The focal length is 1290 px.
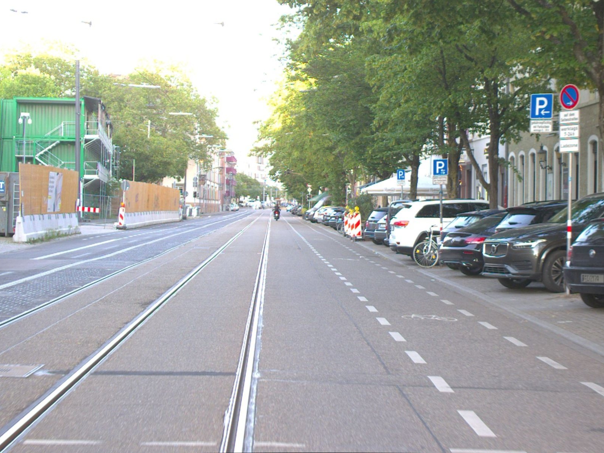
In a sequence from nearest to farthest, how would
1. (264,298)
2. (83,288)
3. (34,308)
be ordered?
(34,308) → (264,298) → (83,288)

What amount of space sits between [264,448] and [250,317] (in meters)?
9.16

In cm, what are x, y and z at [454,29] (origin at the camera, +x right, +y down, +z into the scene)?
(301, -387, 2552)

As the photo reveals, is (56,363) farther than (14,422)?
Yes

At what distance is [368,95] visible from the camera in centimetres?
5289

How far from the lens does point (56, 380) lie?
36.1ft

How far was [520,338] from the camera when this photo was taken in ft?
52.2

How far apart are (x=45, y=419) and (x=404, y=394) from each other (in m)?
3.07

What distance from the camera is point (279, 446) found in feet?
27.0

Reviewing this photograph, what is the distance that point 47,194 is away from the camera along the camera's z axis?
172 feet

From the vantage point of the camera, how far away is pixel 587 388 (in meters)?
11.6

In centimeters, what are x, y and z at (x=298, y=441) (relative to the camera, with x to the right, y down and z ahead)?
(-2, 139, 842)

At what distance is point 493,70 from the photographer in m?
31.5

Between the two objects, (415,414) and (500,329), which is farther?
(500,329)

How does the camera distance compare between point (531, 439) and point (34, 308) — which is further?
point (34, 308)

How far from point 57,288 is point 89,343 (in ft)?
27.4

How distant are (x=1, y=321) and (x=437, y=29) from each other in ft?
40.4

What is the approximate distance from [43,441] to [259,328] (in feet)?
25.2

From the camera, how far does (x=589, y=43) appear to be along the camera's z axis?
25301mm

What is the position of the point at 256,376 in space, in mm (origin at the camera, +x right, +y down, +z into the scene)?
(-408, 1335, 11553)

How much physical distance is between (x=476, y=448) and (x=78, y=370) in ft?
15.0

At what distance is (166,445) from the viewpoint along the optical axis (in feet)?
26.9

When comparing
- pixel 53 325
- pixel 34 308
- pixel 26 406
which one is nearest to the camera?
pixel 26 406
